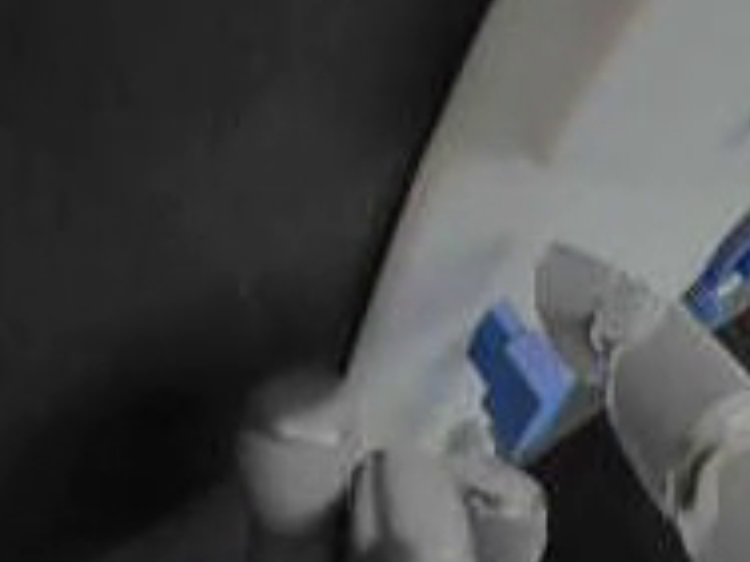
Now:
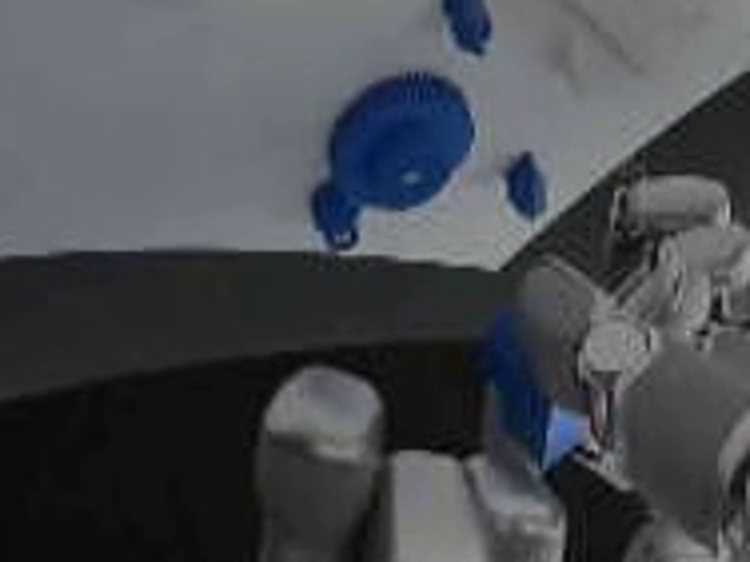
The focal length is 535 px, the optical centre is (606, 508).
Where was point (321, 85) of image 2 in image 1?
[733, 218]
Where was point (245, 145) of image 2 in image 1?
[678, 274]
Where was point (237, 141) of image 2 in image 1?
[675, 273]
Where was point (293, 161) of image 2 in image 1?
[689, 275]
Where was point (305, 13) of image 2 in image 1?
out of view
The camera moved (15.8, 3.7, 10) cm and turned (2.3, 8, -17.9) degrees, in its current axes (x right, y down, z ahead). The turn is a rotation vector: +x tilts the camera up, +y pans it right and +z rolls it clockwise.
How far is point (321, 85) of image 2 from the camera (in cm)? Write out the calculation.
In image 1: (733, 218)
Lens distortion: too large to triangulate
Estimated depth ≈ 15.1 cm
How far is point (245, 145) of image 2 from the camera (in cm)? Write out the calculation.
In image 1: (678, 274)
Lens distortion: too large to triangulate
Estimated depth ≈ 15.3 cm
